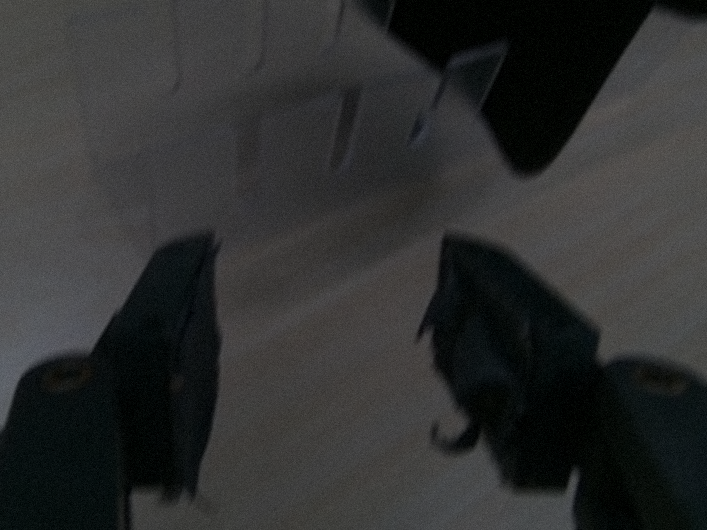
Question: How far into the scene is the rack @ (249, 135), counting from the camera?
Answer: 7.0 inches

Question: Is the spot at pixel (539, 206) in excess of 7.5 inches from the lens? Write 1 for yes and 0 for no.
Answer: 1

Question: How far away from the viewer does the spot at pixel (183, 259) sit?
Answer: 3.7 inches

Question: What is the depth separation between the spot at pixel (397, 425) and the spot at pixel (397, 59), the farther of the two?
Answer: 3.9 inches

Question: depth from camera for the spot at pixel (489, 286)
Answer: 3.7 inches

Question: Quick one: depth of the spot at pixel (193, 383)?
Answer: 3.2 inches

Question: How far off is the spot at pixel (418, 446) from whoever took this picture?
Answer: 7.8 inches

